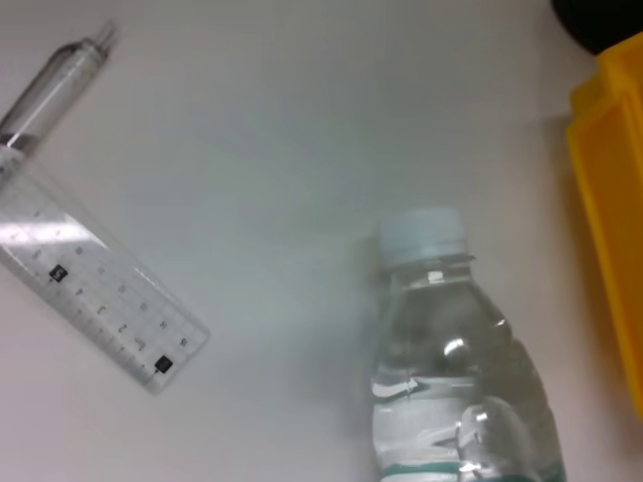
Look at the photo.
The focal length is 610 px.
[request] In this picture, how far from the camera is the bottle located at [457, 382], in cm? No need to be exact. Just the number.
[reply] 21
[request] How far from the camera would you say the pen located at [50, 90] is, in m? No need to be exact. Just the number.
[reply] 0.23
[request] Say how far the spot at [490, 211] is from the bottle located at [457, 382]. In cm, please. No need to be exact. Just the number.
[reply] 8
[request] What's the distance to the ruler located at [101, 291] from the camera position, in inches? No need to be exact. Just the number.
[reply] 9
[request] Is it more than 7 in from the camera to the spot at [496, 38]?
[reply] yes
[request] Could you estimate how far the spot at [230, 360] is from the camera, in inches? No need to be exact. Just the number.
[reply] 9
